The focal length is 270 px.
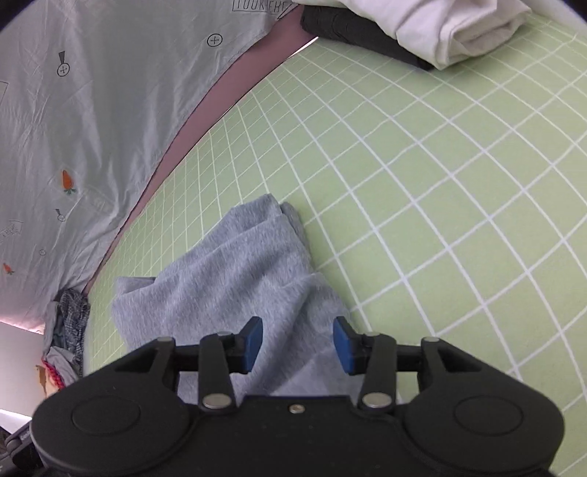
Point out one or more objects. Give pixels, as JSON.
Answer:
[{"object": "white garment", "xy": [451, 29]}]

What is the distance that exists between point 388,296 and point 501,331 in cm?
8.5

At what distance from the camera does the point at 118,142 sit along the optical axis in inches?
17.98

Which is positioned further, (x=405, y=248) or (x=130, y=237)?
(x=130, y=237)

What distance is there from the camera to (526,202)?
142mm

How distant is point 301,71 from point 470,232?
1.224 ft

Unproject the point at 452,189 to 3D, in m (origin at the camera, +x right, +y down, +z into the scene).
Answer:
(0.117, -0.050, 0.181)

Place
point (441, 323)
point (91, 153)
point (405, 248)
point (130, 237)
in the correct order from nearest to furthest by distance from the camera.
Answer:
point (441, 323), point (405, 248), point (91, 153), point (130, 237)

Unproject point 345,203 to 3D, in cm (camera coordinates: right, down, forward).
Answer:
(4.0, -4.6, 23.7)

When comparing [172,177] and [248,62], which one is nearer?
[248,62]

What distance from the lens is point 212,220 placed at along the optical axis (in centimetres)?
35.8

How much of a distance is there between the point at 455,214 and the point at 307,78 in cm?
31.9

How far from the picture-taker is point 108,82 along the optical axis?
0.343 m

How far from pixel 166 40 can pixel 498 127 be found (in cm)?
53.1

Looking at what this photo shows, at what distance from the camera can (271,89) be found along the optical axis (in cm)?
40.8

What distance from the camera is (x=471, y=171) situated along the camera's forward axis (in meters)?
0.175

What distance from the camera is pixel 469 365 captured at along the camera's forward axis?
67 mm

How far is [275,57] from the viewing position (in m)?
0.421
